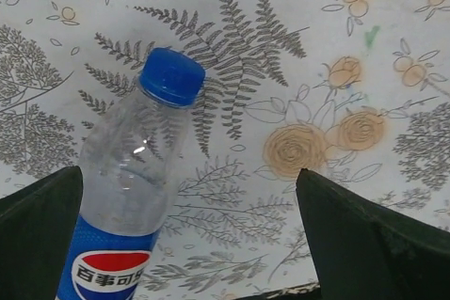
From this photo, how wide is the blue cap, in meters? Just the number.

0.029

Estimate the real-world distance between the blue label at (104, 263) and the blue cap at (172, 77). (Unit: meters) Just the number.

0.112

Say the depth of the blue cap. (Unit: meters) Just the number.

0.173

